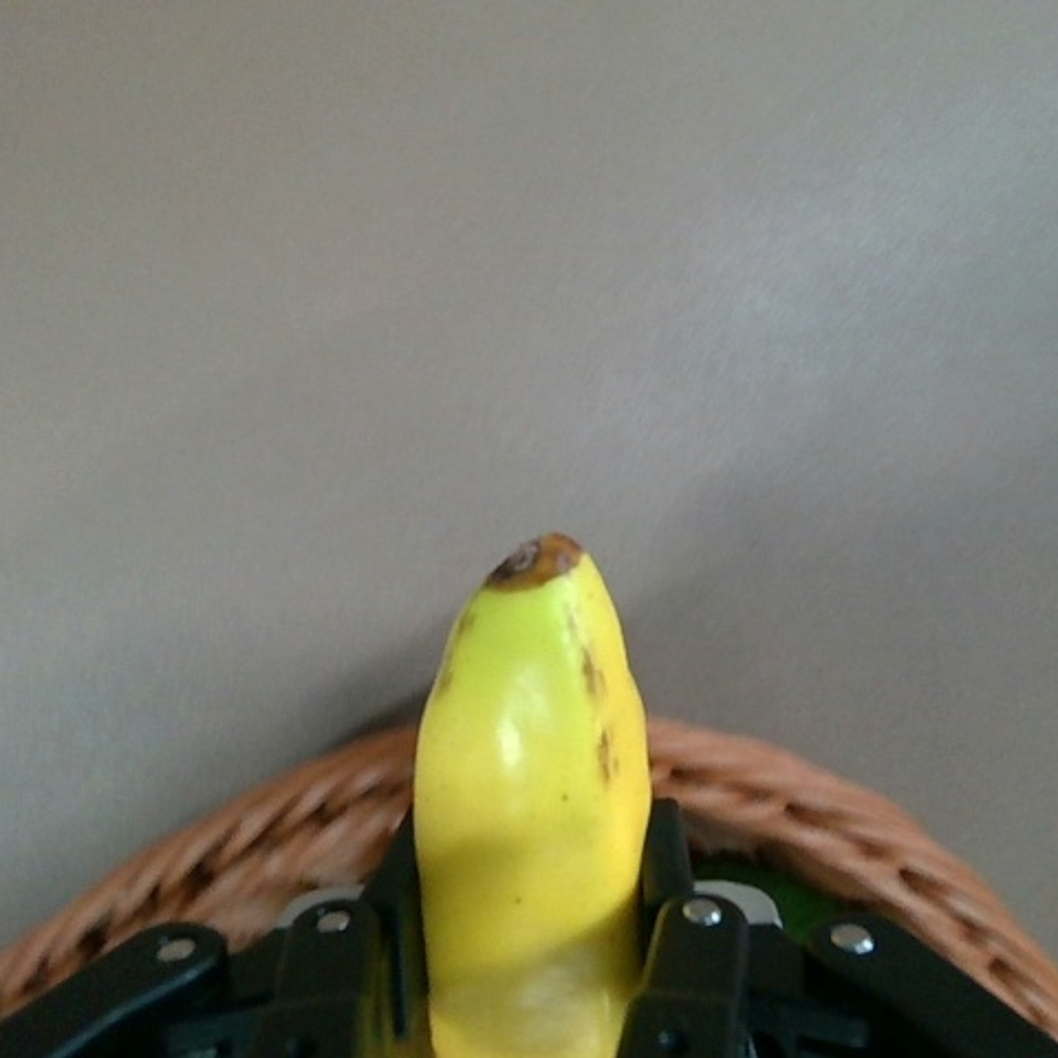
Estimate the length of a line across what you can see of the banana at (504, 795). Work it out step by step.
Actual span: about 3.6 cm
Edge pixels: (415, 795), (649, 795)
Apparent span = 649 - 415 = 234 px
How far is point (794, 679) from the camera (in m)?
0.238
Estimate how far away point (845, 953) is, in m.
0.105
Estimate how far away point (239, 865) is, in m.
0.171
